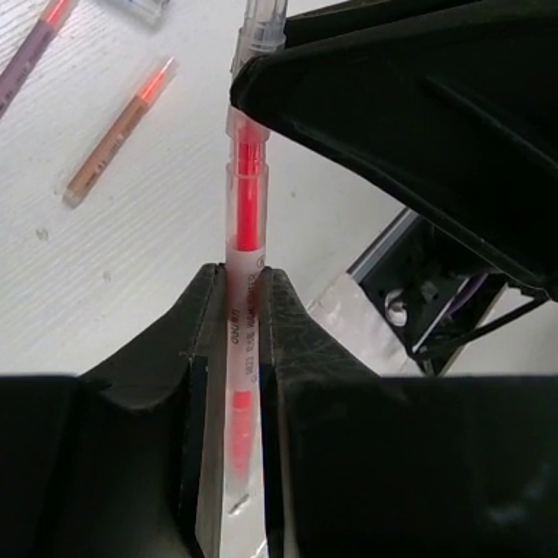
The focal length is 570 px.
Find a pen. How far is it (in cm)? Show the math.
Pixel: (160, 74)
Edge pixels: (65, 203), (171, 57)
Size in the image = sqrt((171 - 65)**2 + (203 - 57)**2) = 180 px
Real size ~ 12.3 cm
Distance = focal length * real size / size in the image = 570 * 12.3 / 180 = 39.0 cm
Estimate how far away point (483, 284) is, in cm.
51.0
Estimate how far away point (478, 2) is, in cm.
10.5
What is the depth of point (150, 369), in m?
0.081
